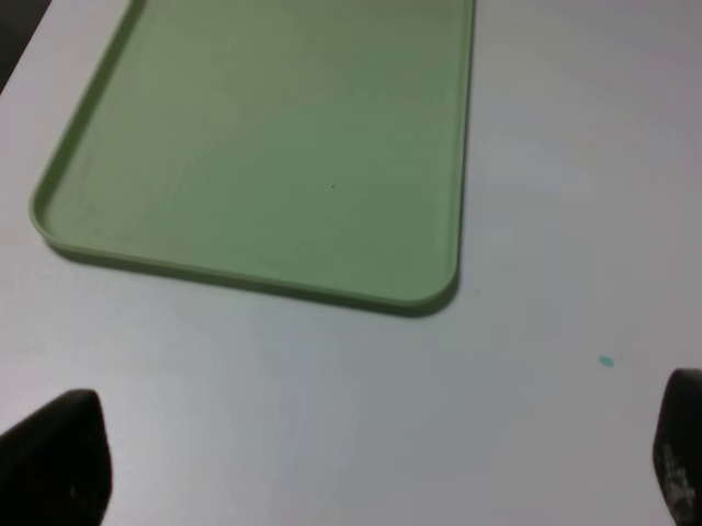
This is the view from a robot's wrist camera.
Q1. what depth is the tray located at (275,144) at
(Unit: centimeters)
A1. roughly 46.5 cm

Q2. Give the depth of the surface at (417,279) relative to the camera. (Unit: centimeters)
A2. roughly 41.3 cm

